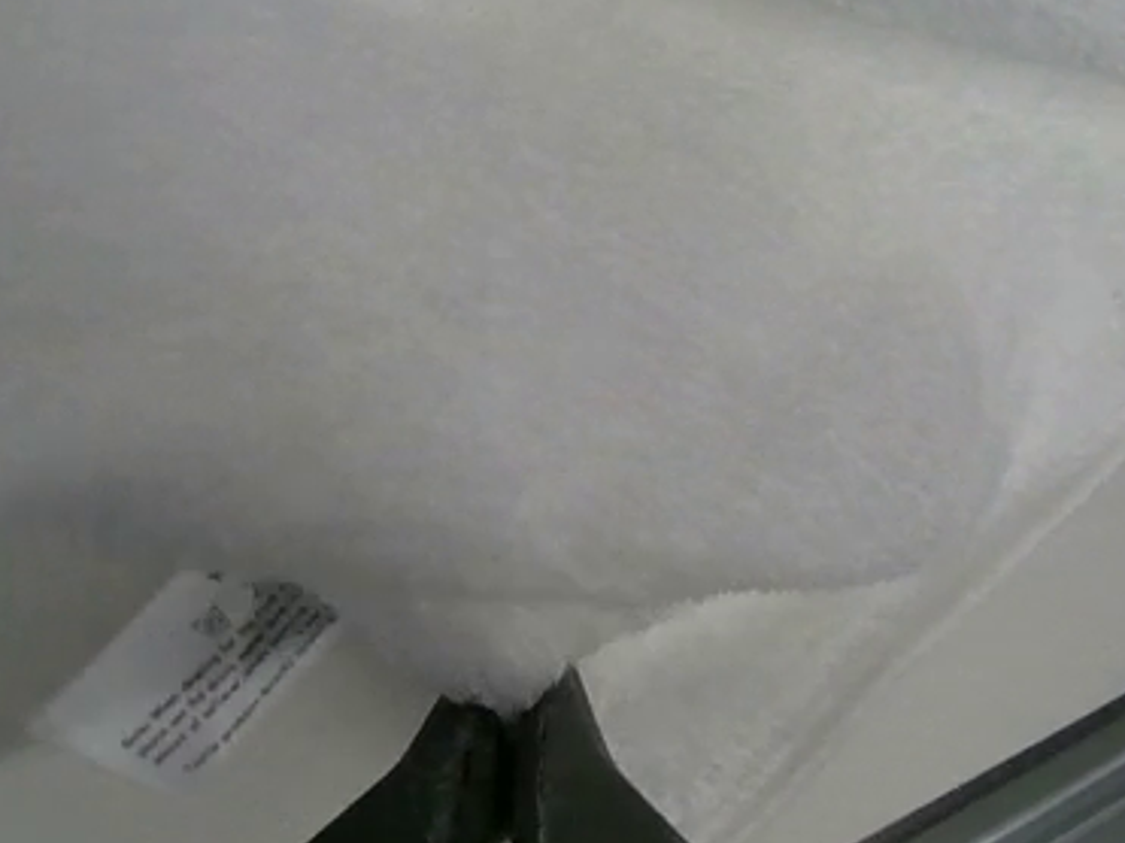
(1) Between the small printed label at column 177, row 686 and the image centre, which has the smaller pixel x-coordinate, the centre or the object?
[1] the object
[2] the centre
Solution: [1] the object
(2) Splitting the image down the middle, would the left piece hold more or less of the small printed label at column 177, row 686 than the right piece?
[1] more
[2] less
Solution: [1] more
